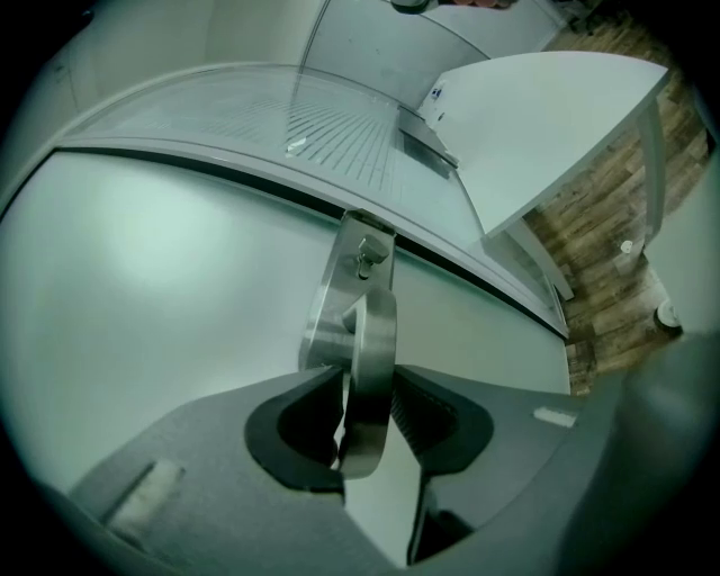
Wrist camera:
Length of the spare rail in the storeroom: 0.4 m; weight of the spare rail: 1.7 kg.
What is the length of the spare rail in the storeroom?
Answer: The spare rail in the storeroom is 0.4 m long.
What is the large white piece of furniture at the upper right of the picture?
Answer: A white table
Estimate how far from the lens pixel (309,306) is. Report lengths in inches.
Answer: Roughly 5.6 inches.
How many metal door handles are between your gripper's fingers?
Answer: One
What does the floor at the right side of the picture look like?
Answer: Brown wood planks
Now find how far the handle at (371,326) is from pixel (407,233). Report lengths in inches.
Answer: 6.1 inches or so.
